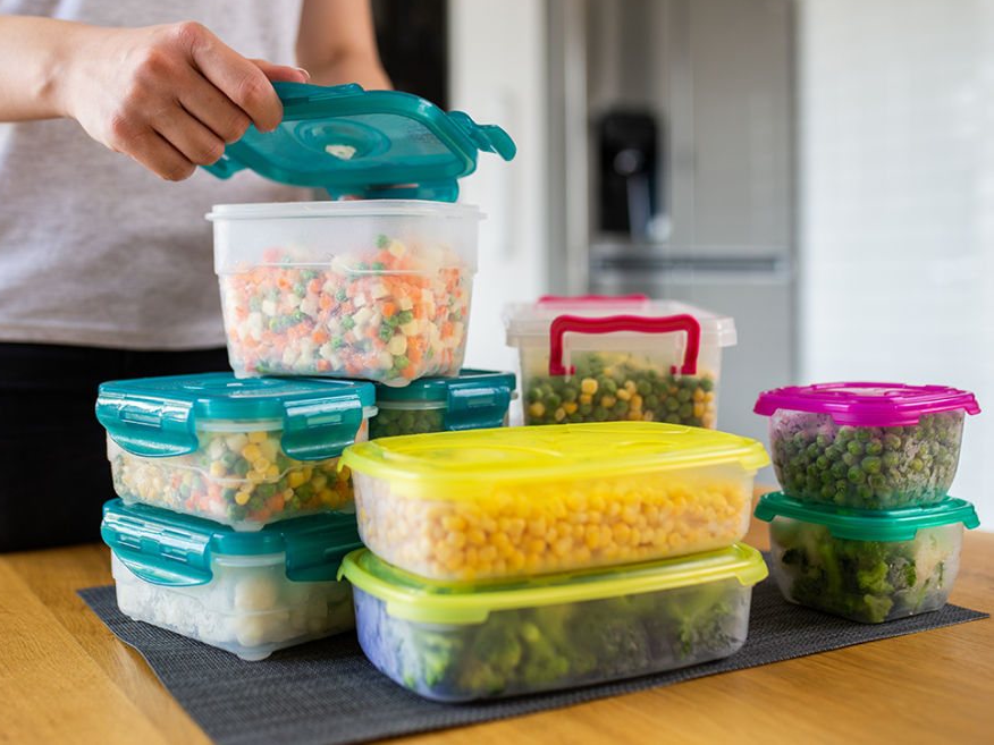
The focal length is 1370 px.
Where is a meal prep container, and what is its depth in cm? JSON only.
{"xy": [549, 498], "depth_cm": 63.0}
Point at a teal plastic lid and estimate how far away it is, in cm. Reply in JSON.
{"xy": [364, 145], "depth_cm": 82.1}
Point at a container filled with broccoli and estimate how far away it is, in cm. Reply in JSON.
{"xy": [549, 623], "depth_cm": 63.3}
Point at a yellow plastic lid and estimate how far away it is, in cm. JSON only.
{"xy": [539, 589], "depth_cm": 62.8}
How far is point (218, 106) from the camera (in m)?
0.72
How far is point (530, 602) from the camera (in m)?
0.62
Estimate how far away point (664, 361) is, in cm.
85.7
